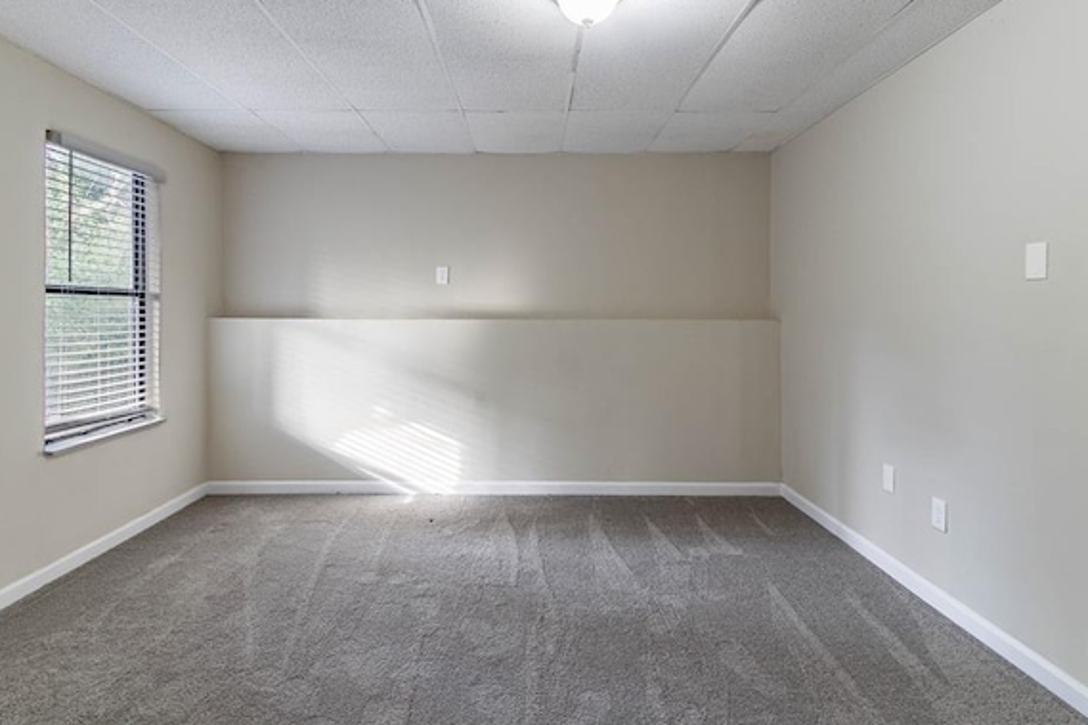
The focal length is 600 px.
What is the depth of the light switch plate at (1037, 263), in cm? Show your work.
Opposite edges: (1036, 241), (1036, 280)
True size ≈ 12.8 cm
Size in pixels = 280 - 241 = 39 px
Distance from the camera = focal length × true size / size in pixels = 600 × 12.8 / 39 = 196.9 cm
